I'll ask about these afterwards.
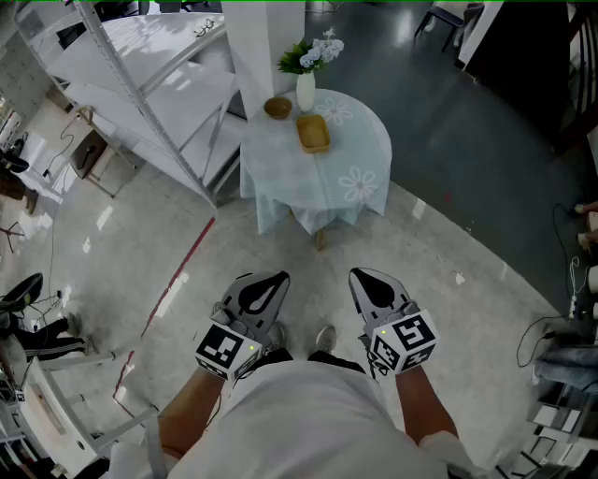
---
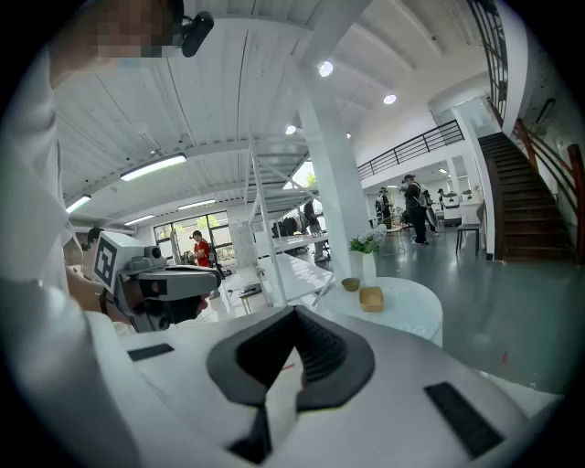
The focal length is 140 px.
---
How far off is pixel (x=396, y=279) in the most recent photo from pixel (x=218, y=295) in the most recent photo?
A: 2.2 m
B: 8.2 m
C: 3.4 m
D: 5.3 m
C
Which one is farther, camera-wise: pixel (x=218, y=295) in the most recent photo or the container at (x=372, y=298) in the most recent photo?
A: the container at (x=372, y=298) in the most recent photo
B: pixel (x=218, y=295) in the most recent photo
B
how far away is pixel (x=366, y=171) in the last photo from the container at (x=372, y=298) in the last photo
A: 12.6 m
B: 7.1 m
B
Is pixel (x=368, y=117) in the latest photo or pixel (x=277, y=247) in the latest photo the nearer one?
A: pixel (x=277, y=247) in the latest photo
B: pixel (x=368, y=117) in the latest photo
A
